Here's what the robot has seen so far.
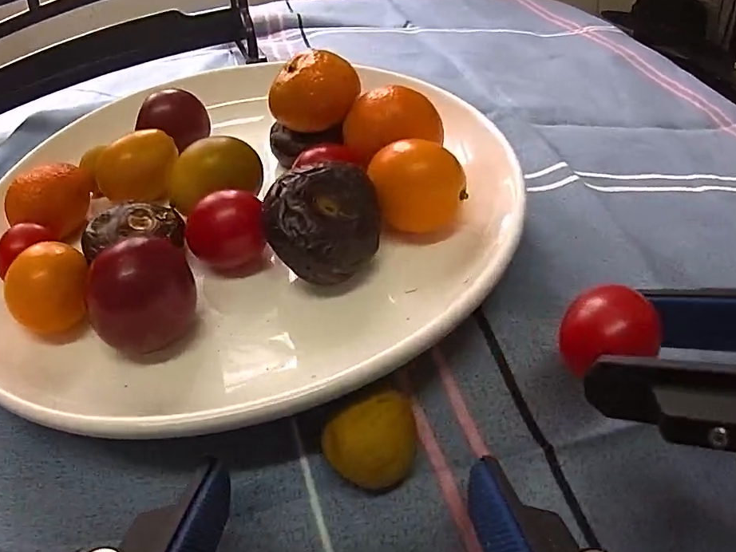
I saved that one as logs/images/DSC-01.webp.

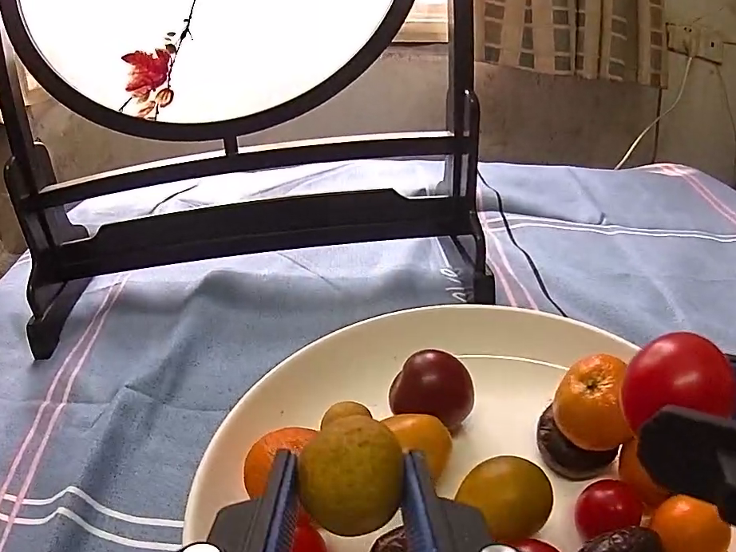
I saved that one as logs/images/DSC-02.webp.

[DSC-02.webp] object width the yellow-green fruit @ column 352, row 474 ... 2.4 centimeters
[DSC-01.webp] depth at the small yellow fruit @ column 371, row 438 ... 12.3 centimeters
